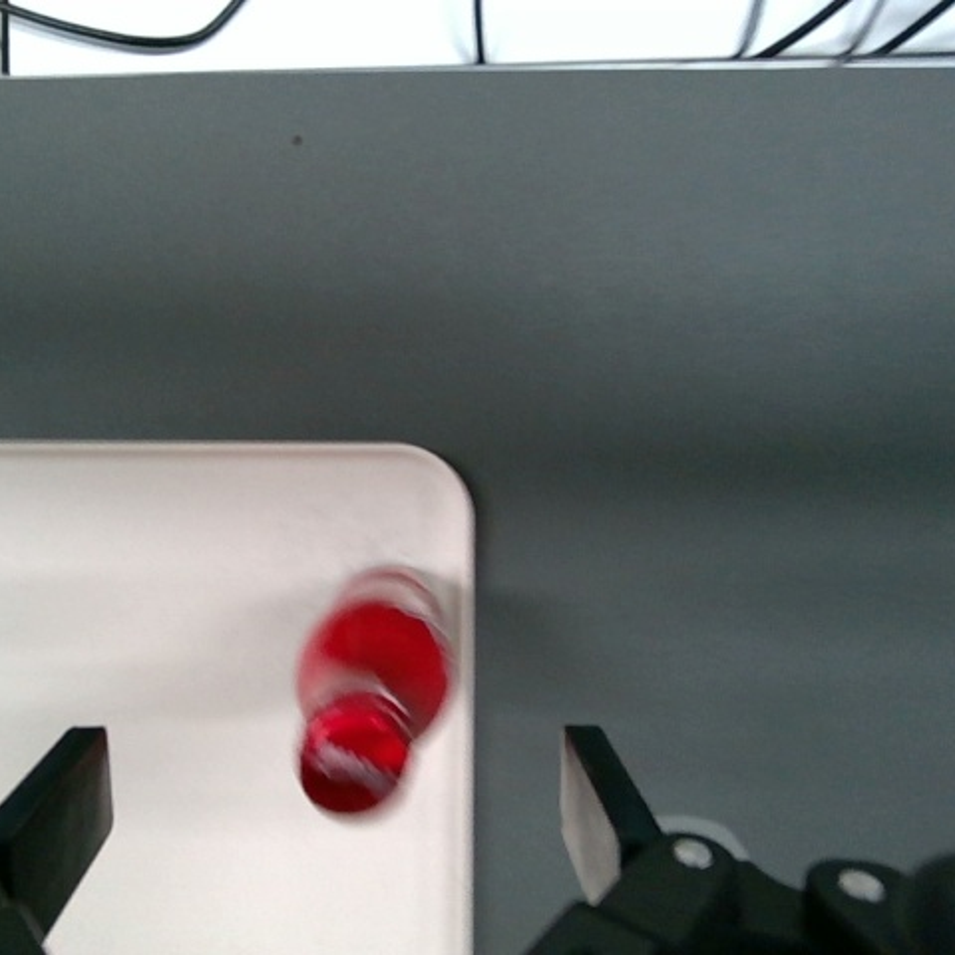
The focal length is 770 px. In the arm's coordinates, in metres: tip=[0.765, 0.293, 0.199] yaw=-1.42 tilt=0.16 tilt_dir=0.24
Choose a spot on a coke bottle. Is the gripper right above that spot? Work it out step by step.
Coke bottle: at (371, 687)
Where the gripper would land: (336, 706)
Error right in the picture ≈ 0.008 m
Error up in the picture ≈ -0.001 m
Picture right, in the arm's axes = (cos(yaw), sin(yaw)) = (cos(-1.42), sin(-1.42)) = (0.150, -0.989)
Picture up, in the arm's axes = (-sin(yaw), cos(yaw)) = (0.989, 0.150)
Move = error right × picture right + error up × picture up = 0.008 × (0.150, -0.989) + (-0.001) × (0.989, 0.150) = (0.000, -0.008) m
Goal = tip + move = (0.765, 0.293) + (0.000, -0.008) = (0.765, 0.285) m
Length of the move = √(0.000² + (-0.008)²) = 0.008 m
Lined up (within 0.02 m)? 0.008 < 0.02, so yes
